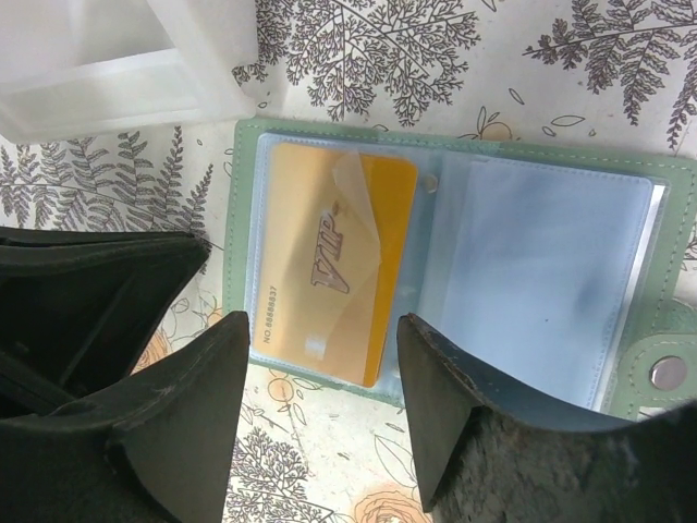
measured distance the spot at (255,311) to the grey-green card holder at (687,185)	15.6 cm
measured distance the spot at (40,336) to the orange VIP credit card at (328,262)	10.2 cm
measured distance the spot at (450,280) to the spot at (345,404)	7.0 cm
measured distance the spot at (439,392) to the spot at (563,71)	11.6 cm
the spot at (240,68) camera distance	19.1 cm
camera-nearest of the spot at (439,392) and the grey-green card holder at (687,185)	the spot at (439,392)
